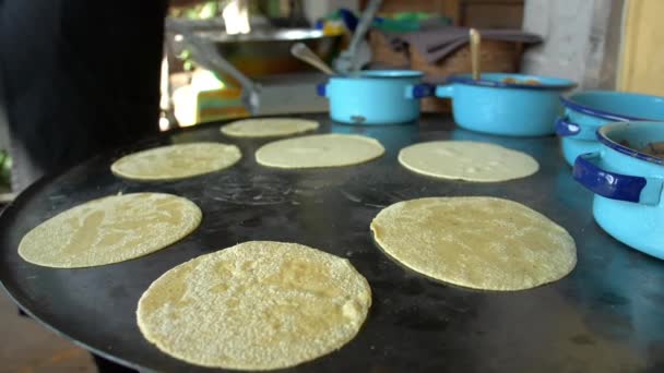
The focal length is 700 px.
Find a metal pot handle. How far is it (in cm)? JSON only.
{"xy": [615, 182], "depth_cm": 48.1}
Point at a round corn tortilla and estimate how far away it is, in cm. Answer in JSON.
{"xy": [476, 241], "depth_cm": 53.0}
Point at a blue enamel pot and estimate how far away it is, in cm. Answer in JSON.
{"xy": [506, 103], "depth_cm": 74.8}
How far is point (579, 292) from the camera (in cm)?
47.3
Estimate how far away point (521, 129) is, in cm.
76.0
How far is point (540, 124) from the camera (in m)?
0.758
